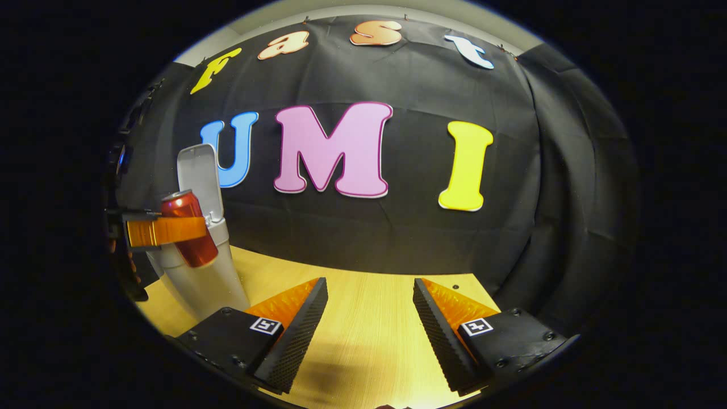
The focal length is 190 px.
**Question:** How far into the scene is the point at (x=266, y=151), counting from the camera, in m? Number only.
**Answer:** 0.497

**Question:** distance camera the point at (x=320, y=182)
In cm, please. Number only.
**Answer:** 52.4

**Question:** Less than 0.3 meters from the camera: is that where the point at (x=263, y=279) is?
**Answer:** No

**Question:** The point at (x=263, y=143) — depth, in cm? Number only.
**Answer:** 48.8

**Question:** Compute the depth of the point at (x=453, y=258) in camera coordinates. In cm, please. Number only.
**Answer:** 61.3

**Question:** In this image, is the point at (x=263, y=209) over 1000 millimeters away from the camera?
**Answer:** No

